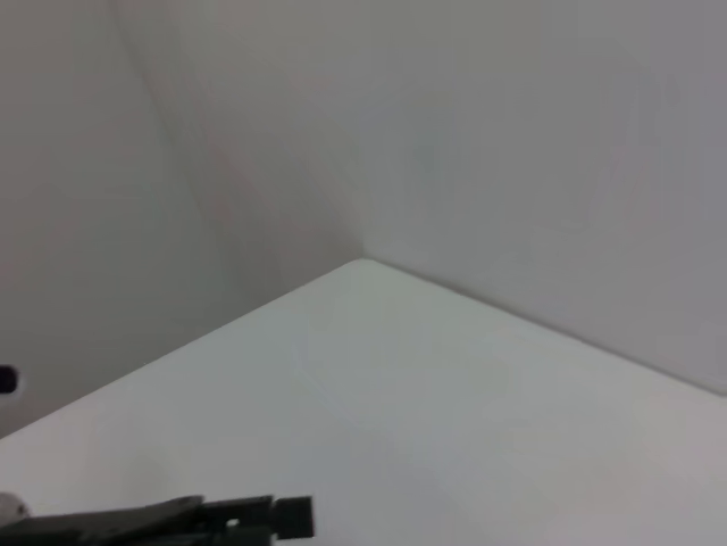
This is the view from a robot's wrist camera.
Prompt: Quick one: pixel 418,477 or pixel 648,482, which is farther out from the camera?
Response: Pixel 418,477.

Prompt: Please tell me the depth of pixel 348,453 as seen from the camera. In cm, please. A rough figure will do.
Response: Approximately 50 cm.

Prompt: Pixel 114,435 and pixel 142,223: distance in cm? A rough figure will do.
Response: Approximately 68 cm.

Prompt: depth of pixel 22,340
In cm, please. A rough figure will do.
Response: Approximately 119 cm.

Prompt: Can you see whether pixel 142,223 or pixel 404,361 is farther from the camera?
Response: Pixel 142,223.

Prompt: What distance is pixel 114,435 from the camera at in cm? A rough figure will do.
Response: Approximately 64 cm.

Prompt: What's the 3D distance pixel 348,453 to pixel 404,361 in cm? A rough figure will do.
Response: Approximately 11 cm.

